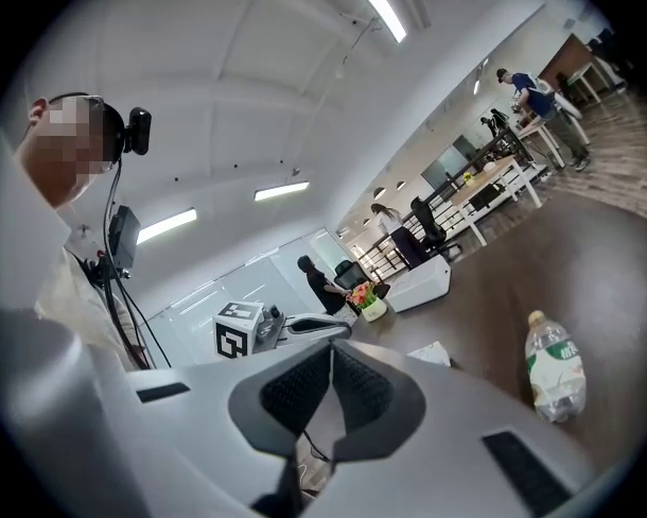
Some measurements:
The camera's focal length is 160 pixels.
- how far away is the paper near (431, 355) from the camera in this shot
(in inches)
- about 10.1 in
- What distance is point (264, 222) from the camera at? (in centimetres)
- about 379.0 cm
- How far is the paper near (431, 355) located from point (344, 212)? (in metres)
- about 4.322 m
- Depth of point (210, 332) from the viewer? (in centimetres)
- about 221.7 cm
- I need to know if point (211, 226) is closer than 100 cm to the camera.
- nope
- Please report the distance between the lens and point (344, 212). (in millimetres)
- about 4305 mm
